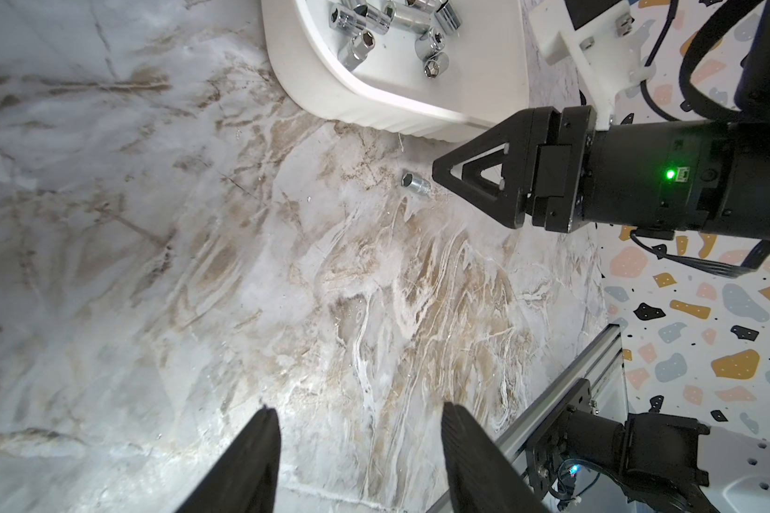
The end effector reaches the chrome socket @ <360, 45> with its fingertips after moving 0 cm to the left, 11 cm up and 20 cm forward.
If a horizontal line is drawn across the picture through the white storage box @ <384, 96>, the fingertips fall below it.
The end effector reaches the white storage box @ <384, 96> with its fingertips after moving 1 cm to the right, 8 cm up and 13 cm forward.
